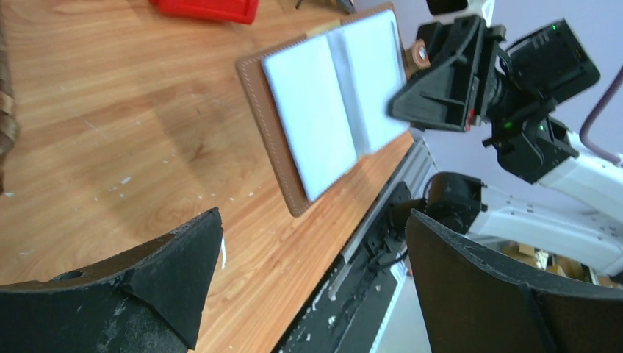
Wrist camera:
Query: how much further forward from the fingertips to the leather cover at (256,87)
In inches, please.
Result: Approx. 2.6 in.
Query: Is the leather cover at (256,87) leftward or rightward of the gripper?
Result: Left.
